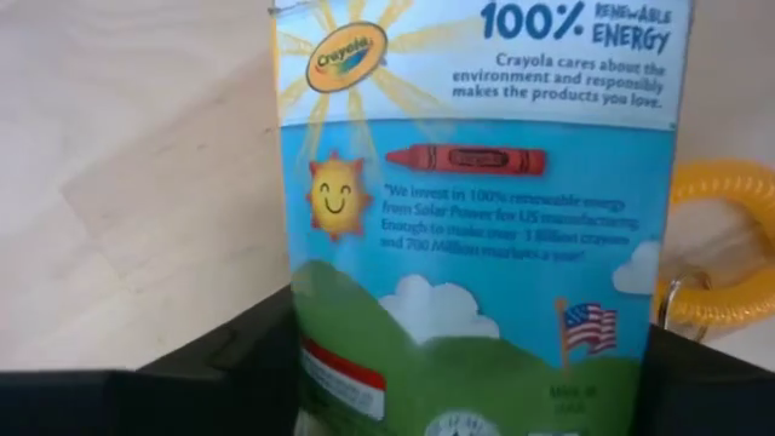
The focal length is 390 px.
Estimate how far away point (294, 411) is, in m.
0.08
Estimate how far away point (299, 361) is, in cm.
8.5
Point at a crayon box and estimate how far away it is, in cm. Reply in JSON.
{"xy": [472, 230], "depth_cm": 5.9}
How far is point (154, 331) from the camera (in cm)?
12.2
